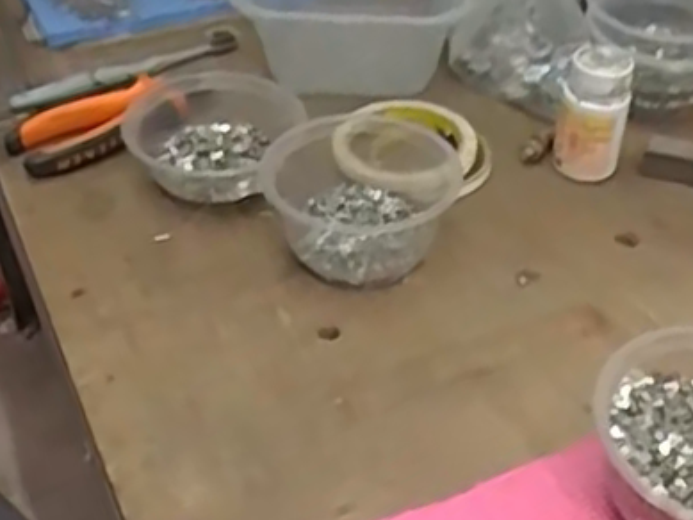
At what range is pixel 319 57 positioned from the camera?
714 millimetres

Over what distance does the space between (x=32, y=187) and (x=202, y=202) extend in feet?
0.394

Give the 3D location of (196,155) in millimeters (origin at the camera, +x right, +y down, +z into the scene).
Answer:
(-98, -68, 671)

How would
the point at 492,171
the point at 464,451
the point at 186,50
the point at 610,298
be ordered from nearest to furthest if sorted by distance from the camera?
the point at 464,451, the point at 610,298, the point at 492,171, the point at 186,50

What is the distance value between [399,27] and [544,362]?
0.908 feet

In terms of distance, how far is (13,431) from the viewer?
4.739 feet

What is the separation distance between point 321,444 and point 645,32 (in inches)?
17.55

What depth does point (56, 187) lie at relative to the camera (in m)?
0.680

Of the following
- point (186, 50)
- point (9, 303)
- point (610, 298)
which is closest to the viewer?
point (610, 298)

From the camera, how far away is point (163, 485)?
1.653 ft

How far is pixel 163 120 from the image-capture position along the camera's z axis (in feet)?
2.271

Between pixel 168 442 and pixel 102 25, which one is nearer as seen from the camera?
pixel 168 442

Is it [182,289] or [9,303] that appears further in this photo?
[9,303]

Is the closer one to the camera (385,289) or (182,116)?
(385,289)

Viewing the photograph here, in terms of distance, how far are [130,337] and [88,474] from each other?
3.157 ft

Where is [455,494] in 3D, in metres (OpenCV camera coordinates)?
(0.052, 0.113, 0.485)

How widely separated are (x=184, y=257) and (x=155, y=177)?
0.054 meters

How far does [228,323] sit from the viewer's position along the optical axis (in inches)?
22.71

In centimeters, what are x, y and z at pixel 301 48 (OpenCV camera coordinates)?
(-3.1, -14.7, 71.1)

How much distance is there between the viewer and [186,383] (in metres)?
0.544

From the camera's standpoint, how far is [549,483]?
0.487 metres

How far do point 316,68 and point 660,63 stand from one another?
24.8cm

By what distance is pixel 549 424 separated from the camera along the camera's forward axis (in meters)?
0.514
